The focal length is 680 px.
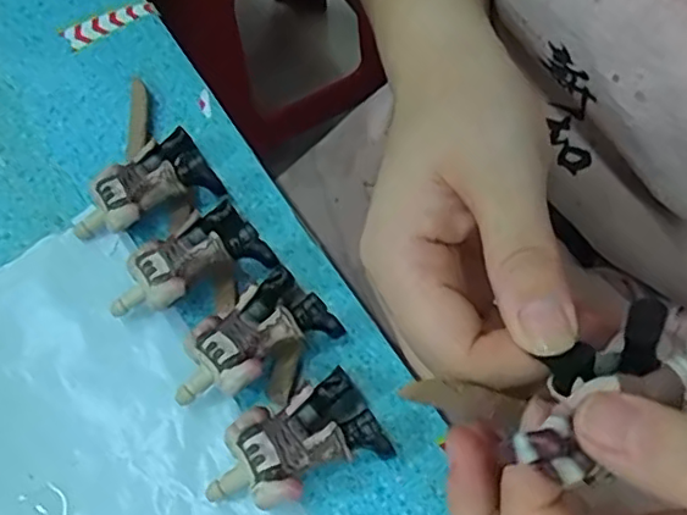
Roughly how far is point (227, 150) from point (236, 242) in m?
0.065

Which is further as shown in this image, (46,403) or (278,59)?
(278,59)

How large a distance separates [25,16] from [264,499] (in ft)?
0.880

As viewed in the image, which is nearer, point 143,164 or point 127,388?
point 127,388

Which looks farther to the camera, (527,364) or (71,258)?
(71,258)

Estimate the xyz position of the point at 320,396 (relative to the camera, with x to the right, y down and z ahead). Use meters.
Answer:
(-0.008, 0.048, 0.238)

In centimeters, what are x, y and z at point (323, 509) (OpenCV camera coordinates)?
(-0.7, 8.7, 23.6)

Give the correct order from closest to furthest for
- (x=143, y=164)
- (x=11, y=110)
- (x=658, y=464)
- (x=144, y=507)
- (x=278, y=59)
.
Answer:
(x=658, y=464)
(x=144, y=507)
(x=143, y=164)
(x=11, y=110)
(x=278, y=59)

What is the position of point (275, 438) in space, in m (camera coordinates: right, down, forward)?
(-0.023, 0.061, 0.231)

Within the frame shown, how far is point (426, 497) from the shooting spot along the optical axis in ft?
0.778

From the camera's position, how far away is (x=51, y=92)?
1.058ft

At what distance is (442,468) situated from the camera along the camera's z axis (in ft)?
0.795

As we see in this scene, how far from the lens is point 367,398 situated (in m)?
0.256

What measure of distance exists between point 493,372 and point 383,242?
47 mm

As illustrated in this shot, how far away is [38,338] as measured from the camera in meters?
0.266

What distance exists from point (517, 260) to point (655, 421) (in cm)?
5.2

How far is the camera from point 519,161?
0.608ft

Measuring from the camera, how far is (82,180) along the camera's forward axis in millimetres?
303

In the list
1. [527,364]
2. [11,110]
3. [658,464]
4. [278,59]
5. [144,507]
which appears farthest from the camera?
[278,59]

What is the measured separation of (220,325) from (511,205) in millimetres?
120

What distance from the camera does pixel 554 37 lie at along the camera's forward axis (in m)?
0.242

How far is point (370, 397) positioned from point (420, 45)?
0.418 ft

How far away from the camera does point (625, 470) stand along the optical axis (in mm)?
151
